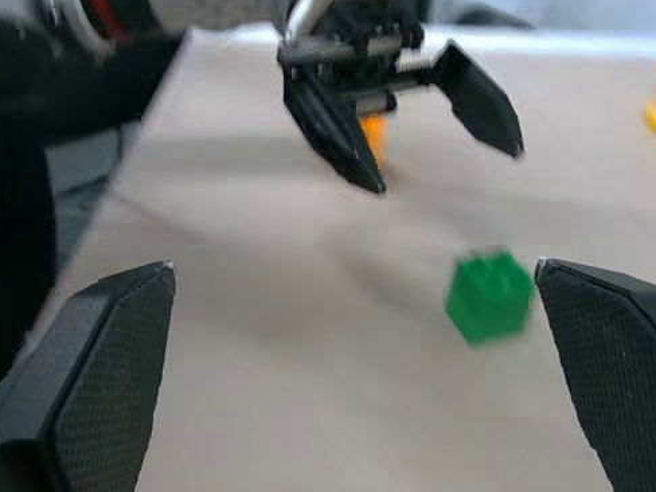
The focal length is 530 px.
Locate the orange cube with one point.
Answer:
(377, 141)

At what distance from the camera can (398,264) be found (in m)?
0.321

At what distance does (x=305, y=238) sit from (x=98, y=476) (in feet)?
0.889

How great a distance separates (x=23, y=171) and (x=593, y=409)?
0.924 metres

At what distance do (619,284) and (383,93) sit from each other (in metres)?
0.239

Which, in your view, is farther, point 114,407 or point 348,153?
point 348,153

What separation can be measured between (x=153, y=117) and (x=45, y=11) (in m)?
0.151

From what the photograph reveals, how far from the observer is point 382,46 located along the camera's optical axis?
27.8 centimetres

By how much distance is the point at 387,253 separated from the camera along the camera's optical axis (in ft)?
1.077

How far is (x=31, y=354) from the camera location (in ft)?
0.212

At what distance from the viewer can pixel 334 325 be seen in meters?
0.277

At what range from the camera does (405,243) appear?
0.337 m

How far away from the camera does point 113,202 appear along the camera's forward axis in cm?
34.7

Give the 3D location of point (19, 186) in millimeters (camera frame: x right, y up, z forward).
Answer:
(-492, 96, 828)

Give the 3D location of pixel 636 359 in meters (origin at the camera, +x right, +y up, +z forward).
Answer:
(0.042, -0.016, 0.075)

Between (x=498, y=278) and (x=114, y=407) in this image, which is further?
(x=498, y=278)

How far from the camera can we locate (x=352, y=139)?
240mm
